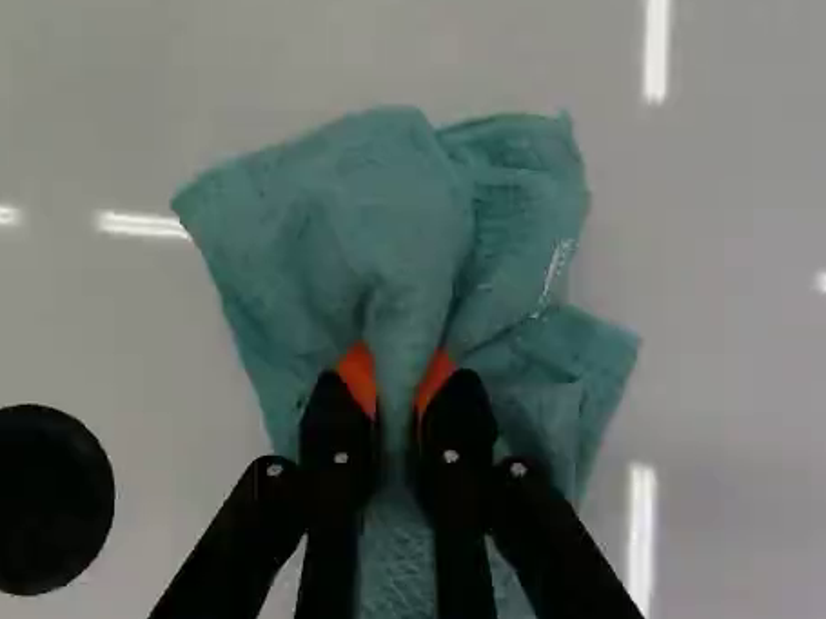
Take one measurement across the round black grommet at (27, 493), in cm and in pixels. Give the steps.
True size ≈ 9.0 cm
Endpoints: (27, 405), (27, 594)
Size in pixels = 594 − 405 = 189 px
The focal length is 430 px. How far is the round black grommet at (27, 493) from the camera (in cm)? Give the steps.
Depth = focal length × true size ÷ size in pixels = 430 × 9.0 ÷ 189 = 20.5 cm
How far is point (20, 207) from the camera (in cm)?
21.7
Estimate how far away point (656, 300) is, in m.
0.207
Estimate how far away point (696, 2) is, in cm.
21.9
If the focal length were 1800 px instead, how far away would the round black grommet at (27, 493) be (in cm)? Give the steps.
Depth = focal length × true size ÷ size in pixels = 1800 × 9.0 ÷ 189 = 85.7 cm
